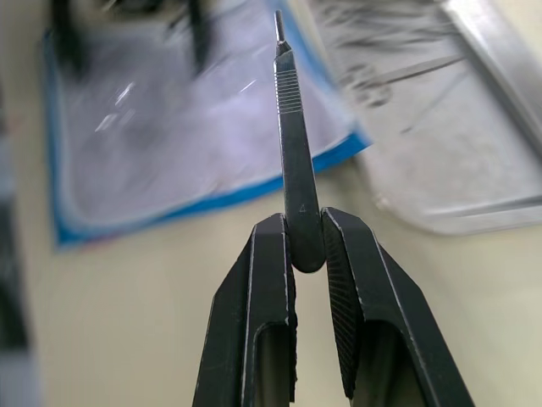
Question: Checking: how far is the spot at [380, 100] from the instrument located at [294, 160]?
Answer: About 8.0 inches

Question: Estimate the distance between the camera and the instrument located at [294, 160].
Answer: About 4.4 inches

Question: Pick the nearer of the spot at [307, 262] and the spot at [415, 111].
Answer: The spot at [307, 262]

Question: Compare the depth of the spot at [399, 86] and the spot at [243, 211]. Which is farther?
Answer: The spot at [399, 86]

Question: Please tell me the depth of the spot at [380, 100] as seen from the camera.
Answer: About 11.1 inches

Question: The spot at [160, 30] to the spot at [412, 131], how far?
Answer: About 8.5 inches

Question: camera to the spot at [160, 30] distance pls
Answer: About 10.1 inches

